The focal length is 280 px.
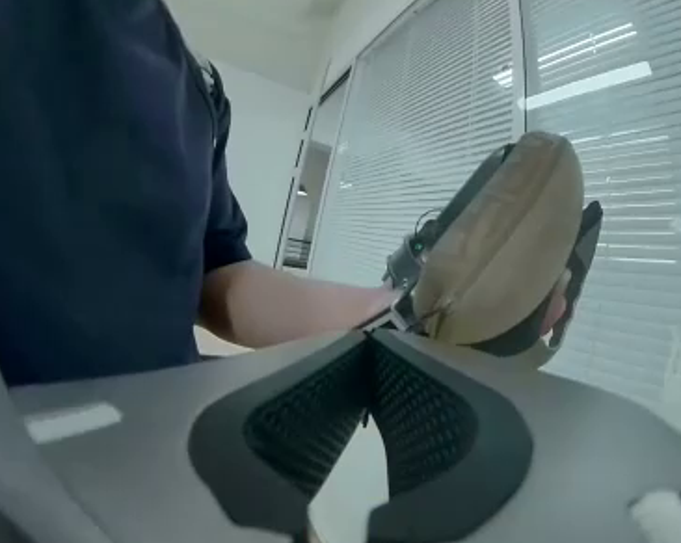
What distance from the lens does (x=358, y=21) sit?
152.5 cm

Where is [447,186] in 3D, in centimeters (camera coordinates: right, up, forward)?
(29.1, 22.1, 70.0)

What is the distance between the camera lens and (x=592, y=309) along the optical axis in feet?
1.194

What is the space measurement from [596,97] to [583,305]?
0.390 metres

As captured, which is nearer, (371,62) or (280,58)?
(371,62)

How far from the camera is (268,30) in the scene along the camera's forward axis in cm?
209.4

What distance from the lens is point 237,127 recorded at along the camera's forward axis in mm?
2244

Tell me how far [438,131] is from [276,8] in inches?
101.28

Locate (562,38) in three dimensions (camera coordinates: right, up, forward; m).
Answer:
(0.500, 0.491, 0.365)

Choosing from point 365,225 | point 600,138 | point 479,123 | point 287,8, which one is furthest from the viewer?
point 287,8

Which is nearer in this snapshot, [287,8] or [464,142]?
[464,142]

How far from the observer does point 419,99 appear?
2.794 ft

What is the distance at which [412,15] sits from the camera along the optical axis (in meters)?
0.911

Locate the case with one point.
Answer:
(507, 235)

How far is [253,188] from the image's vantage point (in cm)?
236.8

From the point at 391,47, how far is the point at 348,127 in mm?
486

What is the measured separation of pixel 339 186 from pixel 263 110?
61.08 inches

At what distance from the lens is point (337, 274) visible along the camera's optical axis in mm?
1242
